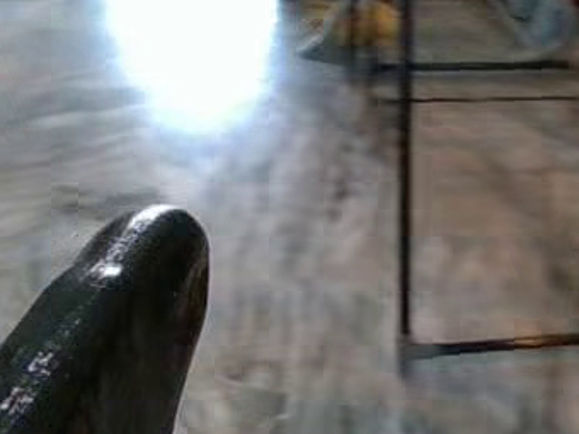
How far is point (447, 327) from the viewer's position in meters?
0.97

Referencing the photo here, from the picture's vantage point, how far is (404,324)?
0.88m

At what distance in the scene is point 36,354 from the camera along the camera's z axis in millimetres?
67

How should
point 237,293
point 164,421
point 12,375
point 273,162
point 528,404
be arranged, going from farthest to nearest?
point 273,162 → point 237,293 → point 528,404 → point 164,421 → point 12,375

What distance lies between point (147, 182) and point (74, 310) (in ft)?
3.89

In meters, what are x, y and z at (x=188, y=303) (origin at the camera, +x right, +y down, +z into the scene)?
(-0.013, 0.011, 0.093)

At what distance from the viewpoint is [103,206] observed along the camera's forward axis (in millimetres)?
1193

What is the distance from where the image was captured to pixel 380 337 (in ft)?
3.17

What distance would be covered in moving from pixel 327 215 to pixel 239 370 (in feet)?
1.08

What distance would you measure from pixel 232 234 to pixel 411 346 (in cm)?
37.8

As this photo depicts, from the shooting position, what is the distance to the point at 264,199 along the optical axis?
1193 mm

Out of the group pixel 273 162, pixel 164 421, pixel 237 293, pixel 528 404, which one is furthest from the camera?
pixel 273 162

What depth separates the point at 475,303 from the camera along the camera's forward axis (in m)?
1.00

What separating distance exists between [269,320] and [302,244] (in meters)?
0.16

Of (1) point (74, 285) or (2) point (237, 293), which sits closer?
(1) point (74, 285)

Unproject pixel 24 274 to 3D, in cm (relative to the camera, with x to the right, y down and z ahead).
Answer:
(-38.9, 8.7, 108.1)

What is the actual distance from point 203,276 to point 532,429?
0.86 m

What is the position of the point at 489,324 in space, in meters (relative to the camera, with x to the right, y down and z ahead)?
(0.291, 0.158, 0.973)

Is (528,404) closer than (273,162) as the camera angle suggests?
Yes

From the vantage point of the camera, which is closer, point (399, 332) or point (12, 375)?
point (12, 375)

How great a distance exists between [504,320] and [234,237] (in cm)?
44.5

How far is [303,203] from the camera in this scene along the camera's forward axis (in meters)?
1.18

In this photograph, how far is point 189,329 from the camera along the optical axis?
9.5cm
